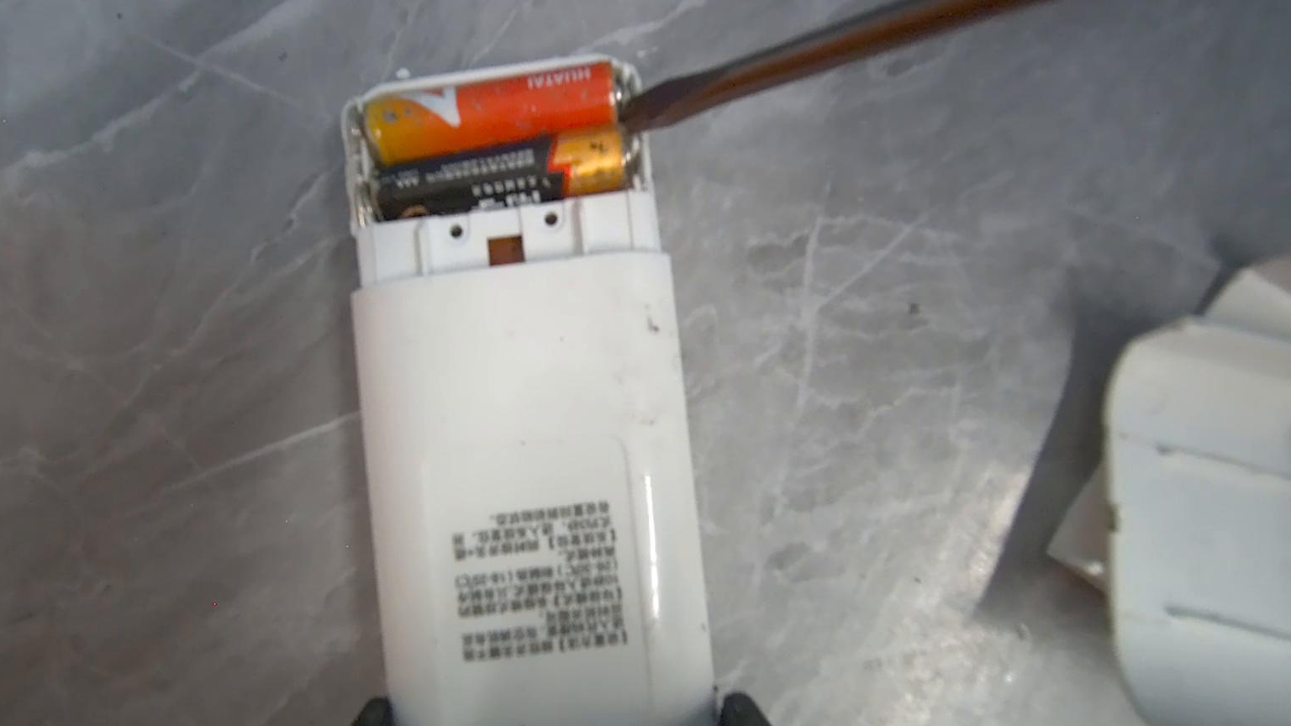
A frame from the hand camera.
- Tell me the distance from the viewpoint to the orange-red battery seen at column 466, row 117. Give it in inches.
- 3.8 inches
